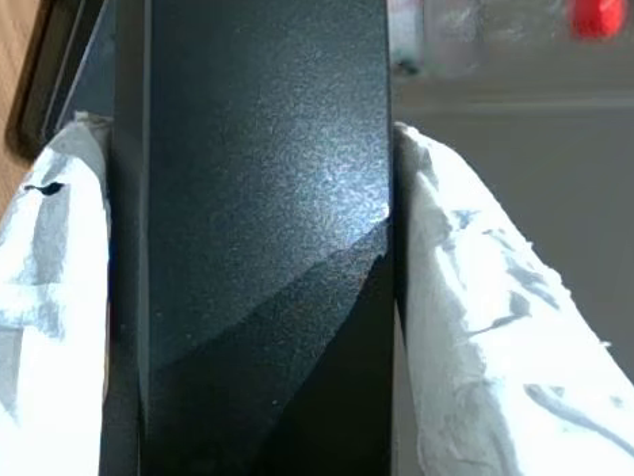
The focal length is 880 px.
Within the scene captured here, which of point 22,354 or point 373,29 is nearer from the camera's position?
point 22,354

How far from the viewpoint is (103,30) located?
0.401m

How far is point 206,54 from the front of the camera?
0.096 m

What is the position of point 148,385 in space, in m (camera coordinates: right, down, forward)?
(-0.018, 0.015, 0.091)

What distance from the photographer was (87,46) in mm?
390

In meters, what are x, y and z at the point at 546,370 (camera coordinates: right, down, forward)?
(0.018, 0.011, 0.077)

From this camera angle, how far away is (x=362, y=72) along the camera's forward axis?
100mm

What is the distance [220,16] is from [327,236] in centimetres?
2.7

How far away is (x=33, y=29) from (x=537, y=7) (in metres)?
0.259

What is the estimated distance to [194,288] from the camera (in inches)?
3.67

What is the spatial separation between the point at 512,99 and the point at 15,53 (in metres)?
0.837

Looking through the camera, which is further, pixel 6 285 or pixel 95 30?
pixel 95 30

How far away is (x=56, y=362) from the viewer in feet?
0.239

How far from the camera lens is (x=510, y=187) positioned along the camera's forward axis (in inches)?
43.73

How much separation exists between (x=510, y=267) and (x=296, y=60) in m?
0.032

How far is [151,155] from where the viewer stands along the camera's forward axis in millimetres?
93

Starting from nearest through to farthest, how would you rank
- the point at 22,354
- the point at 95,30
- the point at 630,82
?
the point at 22,354 < the point at 95,30 < the point at 630,82

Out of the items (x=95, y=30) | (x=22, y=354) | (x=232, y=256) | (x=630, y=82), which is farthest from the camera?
(x=630, y=82)

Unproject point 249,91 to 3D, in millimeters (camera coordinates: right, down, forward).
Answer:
(-7, -16, 97)

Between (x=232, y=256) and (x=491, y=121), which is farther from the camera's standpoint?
(x=491, y=121)

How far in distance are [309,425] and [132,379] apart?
0.019 meters

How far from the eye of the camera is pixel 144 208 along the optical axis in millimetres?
92

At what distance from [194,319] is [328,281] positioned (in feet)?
0.049
